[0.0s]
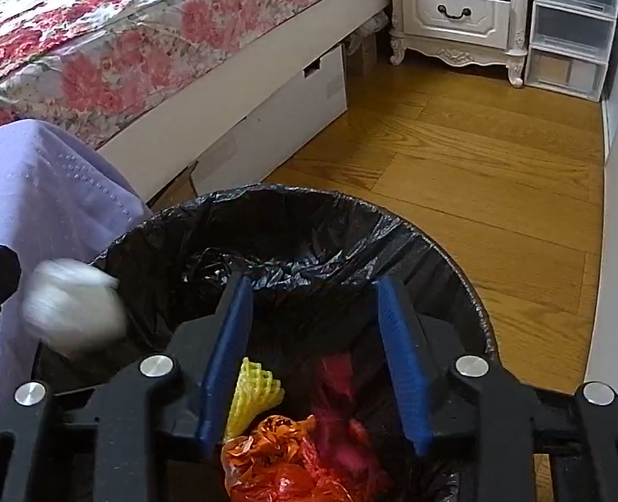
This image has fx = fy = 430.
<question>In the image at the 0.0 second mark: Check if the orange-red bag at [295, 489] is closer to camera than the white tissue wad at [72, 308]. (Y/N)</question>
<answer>N</answer>
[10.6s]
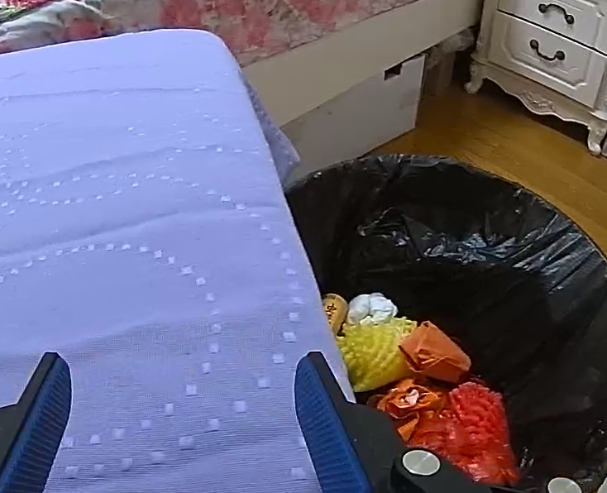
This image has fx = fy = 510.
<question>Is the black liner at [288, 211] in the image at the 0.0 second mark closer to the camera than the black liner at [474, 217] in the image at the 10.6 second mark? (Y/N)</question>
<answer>Y</answer>
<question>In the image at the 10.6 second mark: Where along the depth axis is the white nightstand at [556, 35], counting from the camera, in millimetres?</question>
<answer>1396 mm</answer>
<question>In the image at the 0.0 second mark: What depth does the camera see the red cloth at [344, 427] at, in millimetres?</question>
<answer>260 mm</answer>
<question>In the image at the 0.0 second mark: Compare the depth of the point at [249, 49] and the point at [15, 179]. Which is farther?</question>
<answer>The point at [249, 49]</answer>
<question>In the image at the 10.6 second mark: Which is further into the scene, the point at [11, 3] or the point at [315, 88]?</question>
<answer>The point at [315, 88]</answer>
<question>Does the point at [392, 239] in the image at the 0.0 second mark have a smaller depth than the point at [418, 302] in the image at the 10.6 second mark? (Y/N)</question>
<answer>Y</answer>
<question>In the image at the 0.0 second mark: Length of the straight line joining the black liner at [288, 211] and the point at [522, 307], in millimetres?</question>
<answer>706 mm</answer>
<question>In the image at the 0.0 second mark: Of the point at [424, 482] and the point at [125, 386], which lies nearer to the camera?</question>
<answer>The point at [125, 386]</answer>
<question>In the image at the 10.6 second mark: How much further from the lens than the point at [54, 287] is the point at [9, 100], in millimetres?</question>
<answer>111 mm</answer>
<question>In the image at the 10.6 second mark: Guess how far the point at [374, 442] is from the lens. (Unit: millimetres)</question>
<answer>89 mm</answer>
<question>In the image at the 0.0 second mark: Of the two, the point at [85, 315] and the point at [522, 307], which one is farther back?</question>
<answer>The point at [522, 307]</answer>
